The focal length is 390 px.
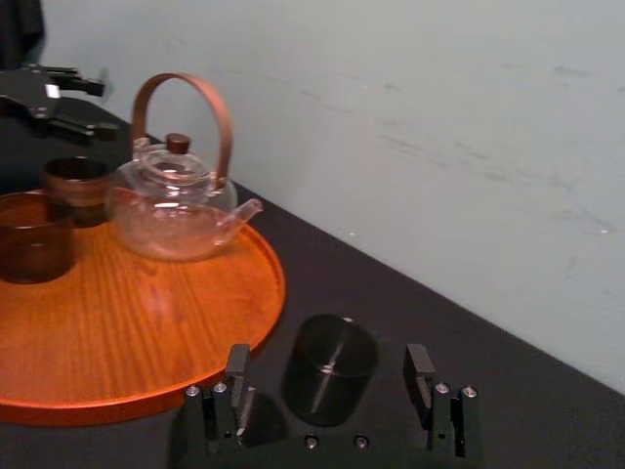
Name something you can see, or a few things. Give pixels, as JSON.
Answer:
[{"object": "glass", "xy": [329, 367]}]

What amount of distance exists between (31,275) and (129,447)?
0.618 feet

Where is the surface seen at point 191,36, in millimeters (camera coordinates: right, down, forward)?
(-207, -344, 644)

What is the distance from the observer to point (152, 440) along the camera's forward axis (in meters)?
0.254

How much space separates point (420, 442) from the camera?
1.016 feet

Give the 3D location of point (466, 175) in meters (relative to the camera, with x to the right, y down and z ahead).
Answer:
(0.187, -0.080, 0.473)

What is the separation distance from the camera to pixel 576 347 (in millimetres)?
465

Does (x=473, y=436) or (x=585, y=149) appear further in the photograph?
(x=585, y=149)

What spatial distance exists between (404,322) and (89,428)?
1.053ft

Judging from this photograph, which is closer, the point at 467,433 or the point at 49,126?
the point at 467,433

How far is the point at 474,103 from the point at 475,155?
0.061m

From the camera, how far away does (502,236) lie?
0.472 metres

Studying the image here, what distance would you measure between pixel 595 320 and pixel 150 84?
0.561 meters

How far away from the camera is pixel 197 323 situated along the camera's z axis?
0.353m

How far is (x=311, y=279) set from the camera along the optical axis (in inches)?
18.63

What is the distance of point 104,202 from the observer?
1.405ft

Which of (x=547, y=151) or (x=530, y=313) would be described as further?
(x=530, y=313)

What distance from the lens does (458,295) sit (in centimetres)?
52.7
